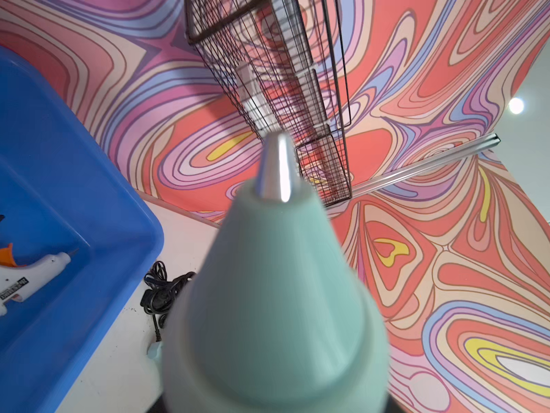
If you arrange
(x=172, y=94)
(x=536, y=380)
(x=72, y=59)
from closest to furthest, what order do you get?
(x=72, y=59)
(x=172, y=94)
(x=536, y=380)

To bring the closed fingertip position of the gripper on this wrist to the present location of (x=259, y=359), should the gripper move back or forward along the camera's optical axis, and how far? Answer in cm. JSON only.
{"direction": "back", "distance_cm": 3.8}

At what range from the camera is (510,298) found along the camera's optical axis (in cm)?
63.2

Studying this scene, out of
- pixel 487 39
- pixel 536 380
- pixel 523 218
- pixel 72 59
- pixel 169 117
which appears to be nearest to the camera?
pixel 72 59

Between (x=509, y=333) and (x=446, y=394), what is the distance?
0.223 meters

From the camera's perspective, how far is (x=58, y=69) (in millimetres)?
312

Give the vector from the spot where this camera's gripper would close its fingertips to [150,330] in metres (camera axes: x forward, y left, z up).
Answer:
(0.368, 0.249, -0.183)

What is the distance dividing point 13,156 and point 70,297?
207mm

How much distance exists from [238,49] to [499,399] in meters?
0.947

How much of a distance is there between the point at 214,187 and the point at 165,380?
625 millimetres

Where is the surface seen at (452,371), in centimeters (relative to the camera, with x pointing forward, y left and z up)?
(63.3, -47.9, -41.7)

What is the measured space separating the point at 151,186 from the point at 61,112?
283 millimetres

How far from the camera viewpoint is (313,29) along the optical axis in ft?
1.178

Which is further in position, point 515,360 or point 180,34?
point 515,360

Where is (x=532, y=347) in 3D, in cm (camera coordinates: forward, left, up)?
(59.2, -65.0, -33.2)

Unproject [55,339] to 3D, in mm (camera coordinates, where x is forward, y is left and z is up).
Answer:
(266, 253, -144)

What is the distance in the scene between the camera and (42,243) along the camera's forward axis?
33.9cm

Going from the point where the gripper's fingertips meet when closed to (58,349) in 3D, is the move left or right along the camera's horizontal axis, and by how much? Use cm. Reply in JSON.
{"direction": "left", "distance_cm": 23.6}

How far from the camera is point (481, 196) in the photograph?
728 mm

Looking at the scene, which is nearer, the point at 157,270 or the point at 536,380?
the point at 157,270

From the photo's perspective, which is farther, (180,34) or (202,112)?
(202,112)

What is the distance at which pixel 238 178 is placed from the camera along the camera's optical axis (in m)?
0.660

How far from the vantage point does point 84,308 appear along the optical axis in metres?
0.295

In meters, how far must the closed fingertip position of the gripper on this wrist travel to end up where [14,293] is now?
0.369

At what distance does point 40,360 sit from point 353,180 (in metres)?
0.821

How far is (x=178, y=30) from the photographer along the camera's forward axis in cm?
31.3

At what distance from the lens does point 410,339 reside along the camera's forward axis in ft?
2.248
